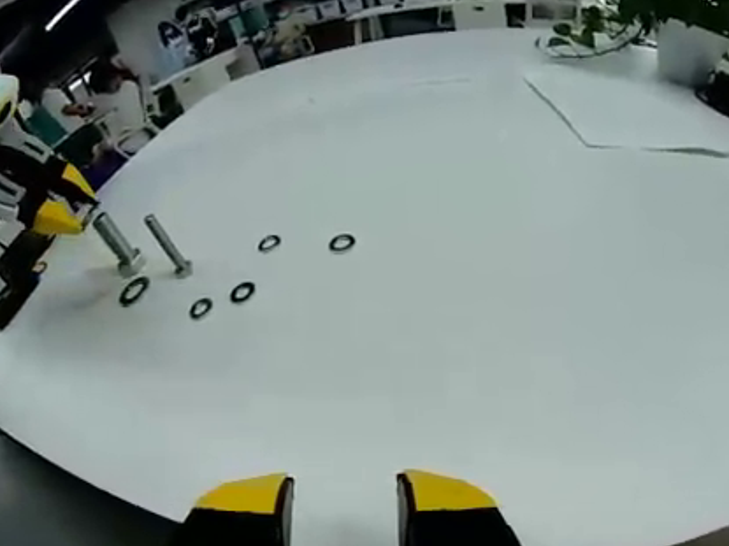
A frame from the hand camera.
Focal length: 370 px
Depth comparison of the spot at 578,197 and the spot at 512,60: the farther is the spot at 512,60.
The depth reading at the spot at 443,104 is 17 inches.
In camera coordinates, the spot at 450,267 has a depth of 9 inches.
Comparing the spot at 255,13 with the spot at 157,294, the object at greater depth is the spot at 255,13.
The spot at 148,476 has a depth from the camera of 6 inches.
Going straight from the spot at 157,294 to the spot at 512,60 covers 27 inches.
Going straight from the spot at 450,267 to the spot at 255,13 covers 184 inches.
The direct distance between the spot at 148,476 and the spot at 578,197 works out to 14 inches.
